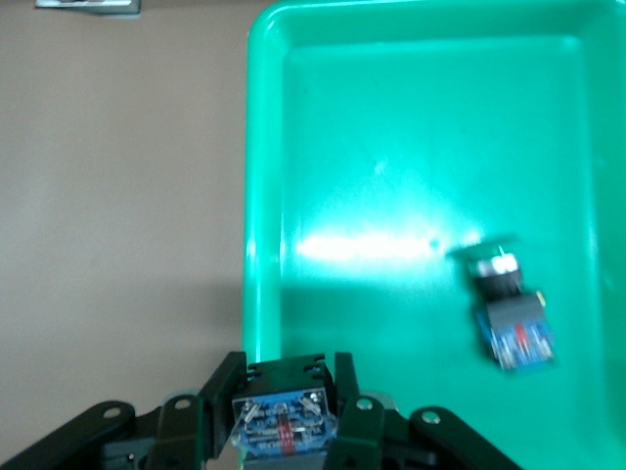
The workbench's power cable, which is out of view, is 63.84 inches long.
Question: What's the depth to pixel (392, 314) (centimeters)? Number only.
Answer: 25.7

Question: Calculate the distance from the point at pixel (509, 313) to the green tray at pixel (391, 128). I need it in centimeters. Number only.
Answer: 14.4

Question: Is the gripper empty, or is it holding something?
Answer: The gripper appears to be holding a part with a blue section.

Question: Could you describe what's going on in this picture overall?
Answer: A black gripper at the bottom of the picture has a part with a blue, see-through-looking section between its fingers. Beside and beneath it is a shiny green tray on a plain greyish surface, with a similar-looking part lying inside. A bright light is reflecting off the tray.

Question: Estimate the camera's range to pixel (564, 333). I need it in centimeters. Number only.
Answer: 24.7

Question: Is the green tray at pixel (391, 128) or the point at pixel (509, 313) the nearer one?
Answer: point at pixel (509, 313)

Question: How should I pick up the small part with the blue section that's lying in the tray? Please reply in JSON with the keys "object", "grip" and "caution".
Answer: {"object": "small part with a grey and blue body lying in the green tray", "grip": "hold it gently by the sides of its body", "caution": "avoid squeezing hard or pressing on the exposed blue end"}

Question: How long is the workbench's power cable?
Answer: The workbench's power cable is 63.84 inches long.

